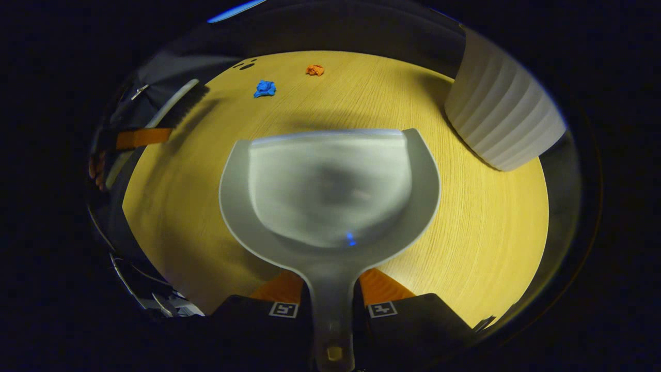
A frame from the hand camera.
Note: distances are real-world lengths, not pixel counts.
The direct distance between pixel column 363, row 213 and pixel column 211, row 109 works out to 0.362 meters.
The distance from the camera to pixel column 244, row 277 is 0.129 meters.
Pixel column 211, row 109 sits 0.235 meters from the camera.
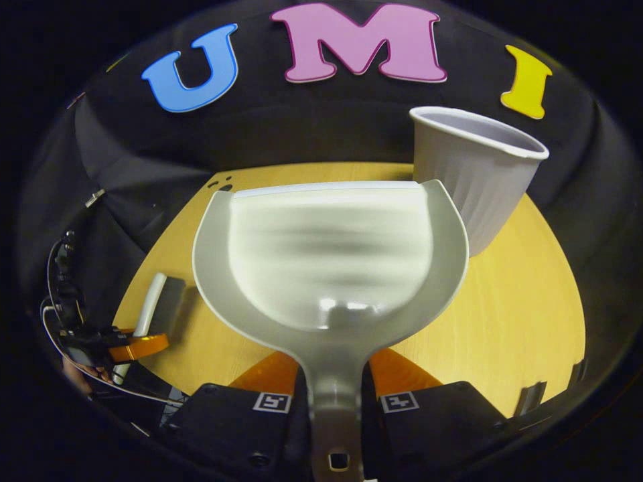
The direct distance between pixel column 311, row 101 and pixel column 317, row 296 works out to 0.446 meters.
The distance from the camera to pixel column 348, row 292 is 0.155 meters.
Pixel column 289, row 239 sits 0.171 meters from the camera.
